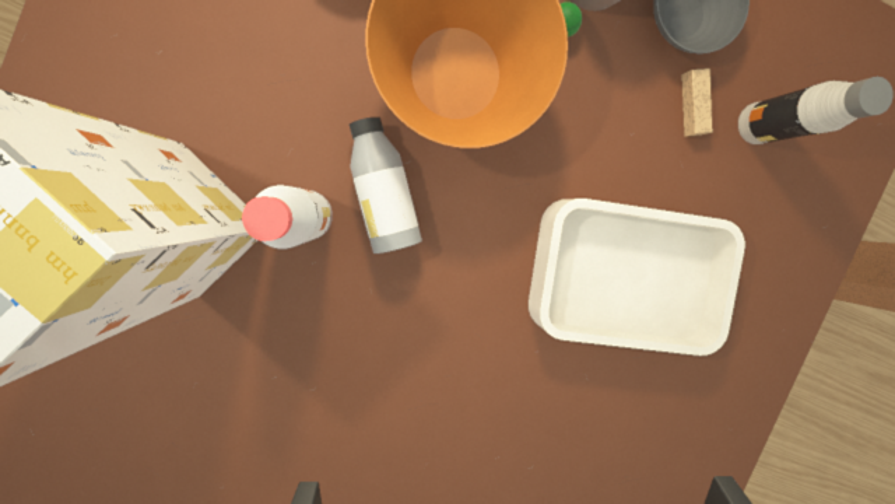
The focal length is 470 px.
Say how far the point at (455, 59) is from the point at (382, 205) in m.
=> 0.165 m.
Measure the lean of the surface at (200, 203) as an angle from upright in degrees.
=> 0°.
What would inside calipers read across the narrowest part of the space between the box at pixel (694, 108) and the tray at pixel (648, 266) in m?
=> 0.083 m.
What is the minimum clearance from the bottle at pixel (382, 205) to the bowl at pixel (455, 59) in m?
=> 0.028 m.
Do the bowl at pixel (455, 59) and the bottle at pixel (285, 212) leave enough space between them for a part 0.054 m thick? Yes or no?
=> Yes.
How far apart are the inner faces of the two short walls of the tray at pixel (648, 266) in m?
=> 0.181 m.
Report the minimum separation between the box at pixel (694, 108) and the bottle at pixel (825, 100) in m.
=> 0.042 m.
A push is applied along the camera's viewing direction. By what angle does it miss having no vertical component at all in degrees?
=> 82°.
